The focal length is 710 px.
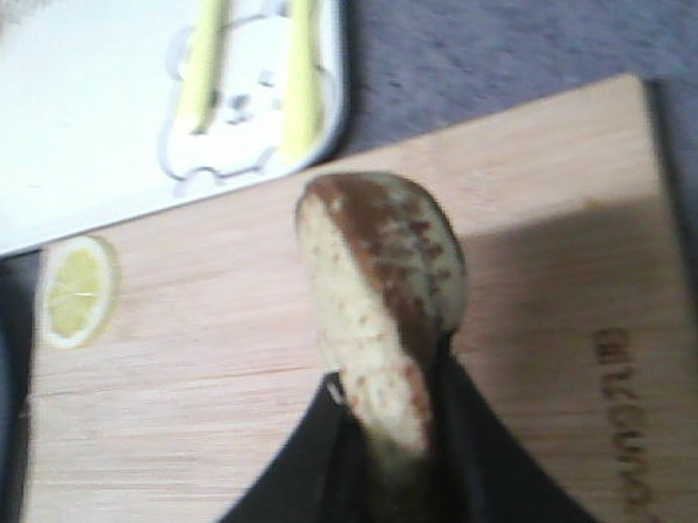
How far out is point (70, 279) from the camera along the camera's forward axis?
0.383m

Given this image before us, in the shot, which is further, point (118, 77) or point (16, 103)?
point (16, 103)

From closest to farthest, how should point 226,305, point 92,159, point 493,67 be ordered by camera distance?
point 493,67, point 226,305, point 92,159

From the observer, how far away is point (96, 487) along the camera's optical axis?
34.1cm

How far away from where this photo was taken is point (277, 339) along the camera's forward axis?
0.983 feet

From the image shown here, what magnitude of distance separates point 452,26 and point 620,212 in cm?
12.4

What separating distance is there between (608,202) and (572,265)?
0.024 meters

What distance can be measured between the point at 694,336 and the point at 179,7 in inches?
13.20

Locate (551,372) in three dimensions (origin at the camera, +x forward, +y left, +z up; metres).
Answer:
(0.231, -0.065, -0.036)

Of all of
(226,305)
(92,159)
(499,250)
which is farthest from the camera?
(92,159)

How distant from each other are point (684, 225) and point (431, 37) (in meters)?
0.140

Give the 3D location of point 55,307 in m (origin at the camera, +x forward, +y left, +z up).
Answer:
(0.385, 0.153, -0.023)

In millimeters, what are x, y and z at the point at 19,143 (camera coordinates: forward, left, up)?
(482, 216, 78)

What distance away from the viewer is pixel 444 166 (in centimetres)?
27.1

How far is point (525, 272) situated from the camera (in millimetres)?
243

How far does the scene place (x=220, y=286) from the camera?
326 millimetres

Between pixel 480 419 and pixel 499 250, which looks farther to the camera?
pixel 499 250

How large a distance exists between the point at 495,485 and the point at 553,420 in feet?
0.518

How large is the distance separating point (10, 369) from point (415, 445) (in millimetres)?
397

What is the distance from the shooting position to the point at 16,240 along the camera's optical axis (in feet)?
1.489

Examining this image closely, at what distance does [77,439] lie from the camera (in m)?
0.357

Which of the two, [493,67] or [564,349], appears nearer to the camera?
[564,349]

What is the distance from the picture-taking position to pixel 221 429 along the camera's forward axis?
12.04 inches
